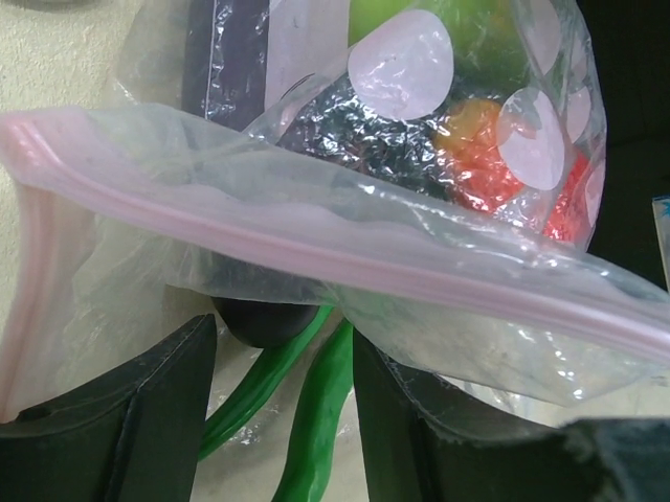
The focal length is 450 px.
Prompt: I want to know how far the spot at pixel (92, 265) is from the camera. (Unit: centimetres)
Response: 15.1 centimetres

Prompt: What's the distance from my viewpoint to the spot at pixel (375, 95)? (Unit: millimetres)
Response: 174 millimetres

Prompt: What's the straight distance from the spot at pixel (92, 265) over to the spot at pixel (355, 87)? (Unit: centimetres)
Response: 11.6 centimetres

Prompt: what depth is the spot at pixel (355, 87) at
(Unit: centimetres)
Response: 17.2 centimetres

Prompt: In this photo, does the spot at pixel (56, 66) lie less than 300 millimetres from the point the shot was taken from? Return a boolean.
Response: true

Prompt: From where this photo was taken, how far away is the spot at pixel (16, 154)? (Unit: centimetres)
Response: 13.3 centimetres

